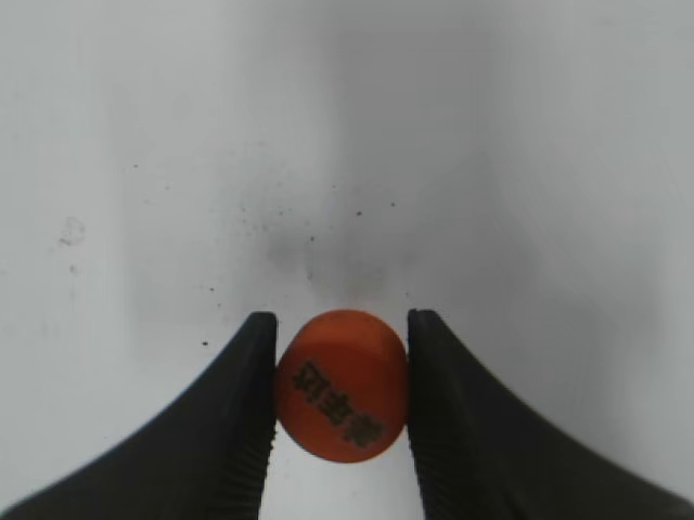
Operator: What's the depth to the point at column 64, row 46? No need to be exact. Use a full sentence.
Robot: The distance between the camera and the point at column 64, row 46 comes out to 0.15 m.
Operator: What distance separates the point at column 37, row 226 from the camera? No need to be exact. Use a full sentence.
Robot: The distance between the camera and the point at column 37, row 226 comes out to 0.15 m.
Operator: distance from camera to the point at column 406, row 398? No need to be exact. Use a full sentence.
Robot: The camera is separated from the point at column 406, row 398 by 0.10 m.
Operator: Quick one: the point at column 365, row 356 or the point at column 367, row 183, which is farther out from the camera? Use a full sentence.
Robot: Comparing how far the point at column 367, row 183 and the point at column 365, row 356 are from the camera, the farther is the point at column 367, row 183.
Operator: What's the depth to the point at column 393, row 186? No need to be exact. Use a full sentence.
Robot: The point at column 393, row 186 has a depth from the camera of 0.14 m.
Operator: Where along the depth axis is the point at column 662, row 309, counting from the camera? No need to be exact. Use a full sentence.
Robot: Seen from the camera, the point at column 662, row 309 lies at a depth of 0.15 m.
